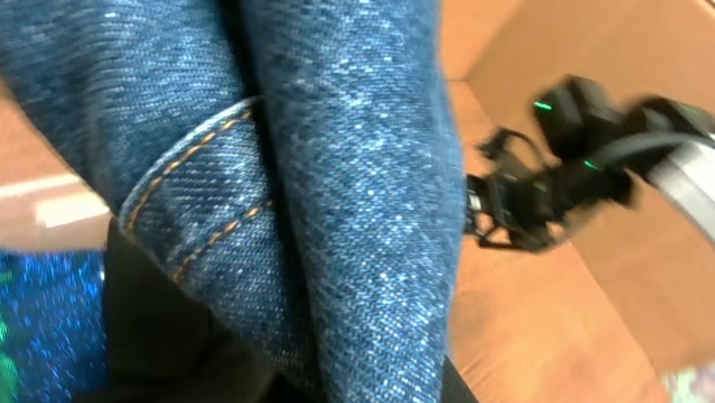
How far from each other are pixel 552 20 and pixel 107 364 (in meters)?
0.877

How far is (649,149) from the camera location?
33.3 cm

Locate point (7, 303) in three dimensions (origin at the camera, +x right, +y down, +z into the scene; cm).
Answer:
(-34.9, 10.1, 42.6)

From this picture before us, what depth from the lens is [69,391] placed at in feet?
1.330

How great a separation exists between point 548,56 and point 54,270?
2.823 feet

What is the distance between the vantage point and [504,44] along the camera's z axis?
879 mm

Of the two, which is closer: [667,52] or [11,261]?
[11,261]

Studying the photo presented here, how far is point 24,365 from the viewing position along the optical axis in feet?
1.330

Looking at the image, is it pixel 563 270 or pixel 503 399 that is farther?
pixel 563 270

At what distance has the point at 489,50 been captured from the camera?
35.97 inches

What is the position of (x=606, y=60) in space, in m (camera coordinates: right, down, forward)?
(0.439, -0.248, 0.727)

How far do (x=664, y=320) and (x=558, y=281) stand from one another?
0.192m

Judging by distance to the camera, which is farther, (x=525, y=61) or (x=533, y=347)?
(x=525, y=61)

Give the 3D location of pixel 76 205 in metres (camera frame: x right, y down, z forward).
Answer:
(-0.334, 0.005, 0.506)

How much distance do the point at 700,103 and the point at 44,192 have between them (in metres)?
0.913

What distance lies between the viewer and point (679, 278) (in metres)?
0.729

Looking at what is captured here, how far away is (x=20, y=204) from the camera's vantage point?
0.479 metres

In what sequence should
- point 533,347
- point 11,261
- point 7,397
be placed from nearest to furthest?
1. point 7,397
2. point 11,261
3. point 533,347

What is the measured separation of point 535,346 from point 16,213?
30.28 inches

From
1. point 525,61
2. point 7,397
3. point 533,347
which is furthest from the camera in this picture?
point 525,61

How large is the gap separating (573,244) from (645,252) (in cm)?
15.1

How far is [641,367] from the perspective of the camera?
0.827m

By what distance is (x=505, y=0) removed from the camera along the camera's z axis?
0.799 metres
